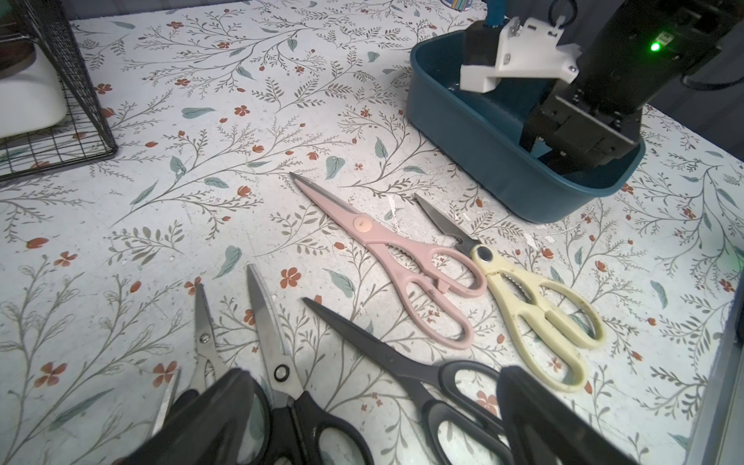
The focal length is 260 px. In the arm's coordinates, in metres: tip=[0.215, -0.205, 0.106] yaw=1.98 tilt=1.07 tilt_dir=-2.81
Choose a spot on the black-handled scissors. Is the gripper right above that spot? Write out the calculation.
Black-handled scissors: at (409, 372)
Spot straight below the gripper: (353, 397)
Error right in the image: about 0.038 m
Error up in the image: about 0.014 m
Image right, in the arm's axes = (cos(yaw), sin(yaw)) = (cos(1.98), sin(1.98)) = (-0.398, 0.917)
Image up, in the arm's axes = (-sin(yaw), cos(yaw)) = (-0.917, -0.398)
Move = error right * image right + error up * image up = 0.038 * (-0.398, 0.917) + 0.014 * (-0.917, -0.398) = (-0.028, 0.029) m
Goal = tip + move = (0.215, -0.205) + (-0.028, 0.029) = (0.187, -0.176) m
Length of the move = sqrt((-0.028)^2 + 0.029^2) = 0.040 m
Lined up (within 0.02 m)? 0.040 >= 0.02, so no
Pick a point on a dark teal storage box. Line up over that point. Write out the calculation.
Dark teal storage box: at (471, 123)
Spot straight below the gripper: (353, 397)
Error right in the image: about 0.100 m
Error up in the image: about 0.207 m
Image right, in the arm's axes = (cos(yaw), sin(yaw)) = (cos(1.98), sin(1.98)) = (-0.398, 0.917)
Image up, in the arm's axes = (-sin(yaw), cos(yaw)) = (-0.917, -0.398)
Move = error right * image right + error up * image up = 0.100 * (-0.398, 0.917) + 0.207 * (-0.917, -0.398) = (-0.230, 0.009) m
Goal = tip + move = (0.215, -0.205) + (-0.230, 0.009) = (-0.015, -0.196) m
Length of the move = sqrt((-0.230)^2 + 0.009^2) = 0.230 m
Already lined up (within 0.02 m)? 0.230 >= 0.02, so no
